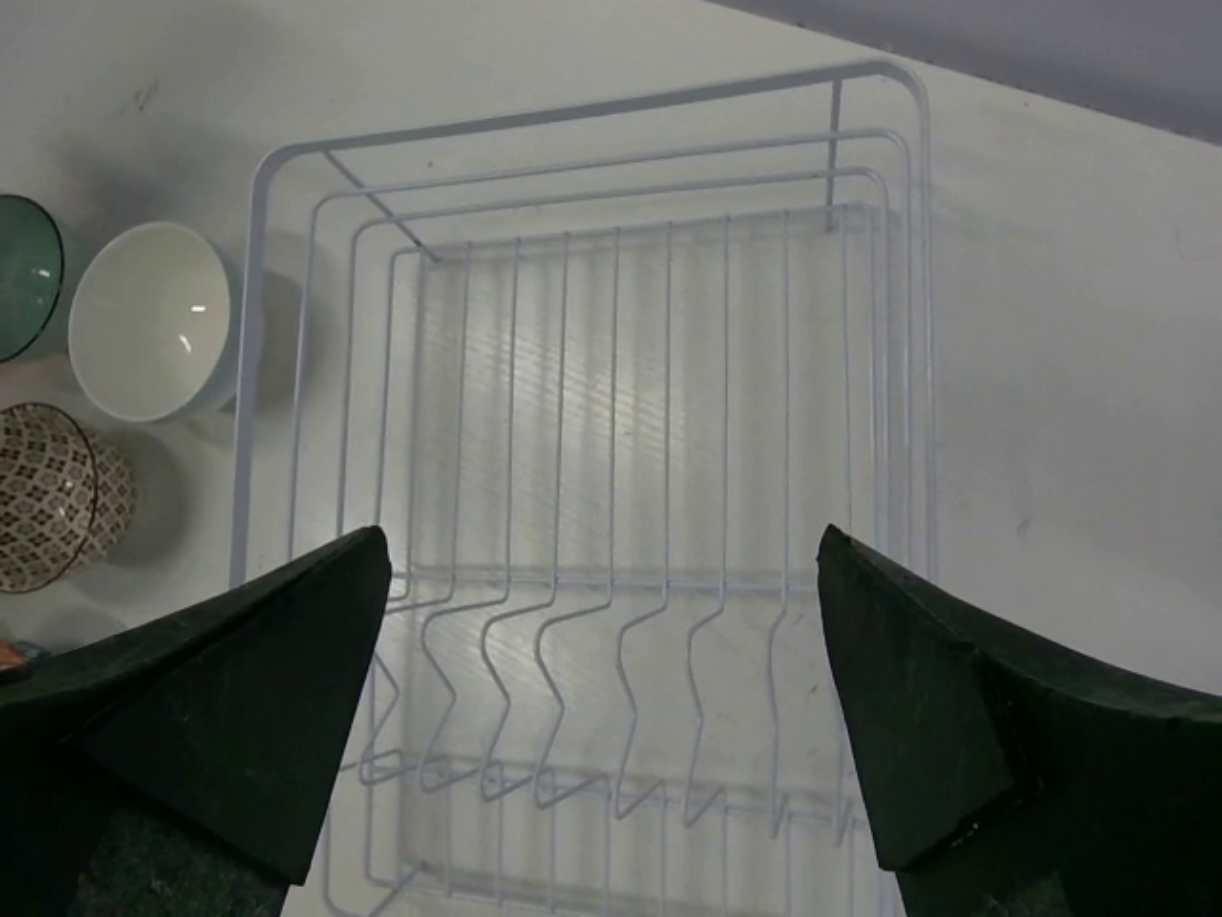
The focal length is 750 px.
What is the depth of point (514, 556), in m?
0.431
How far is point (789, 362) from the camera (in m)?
0.401
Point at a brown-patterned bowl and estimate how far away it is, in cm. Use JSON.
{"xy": [65, 478], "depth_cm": 50.4}
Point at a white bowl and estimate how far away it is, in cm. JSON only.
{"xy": [155, 323], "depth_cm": 47.7}
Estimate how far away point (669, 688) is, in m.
0.402
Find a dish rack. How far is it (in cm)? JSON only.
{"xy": [604, 348], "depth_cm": 42.9}
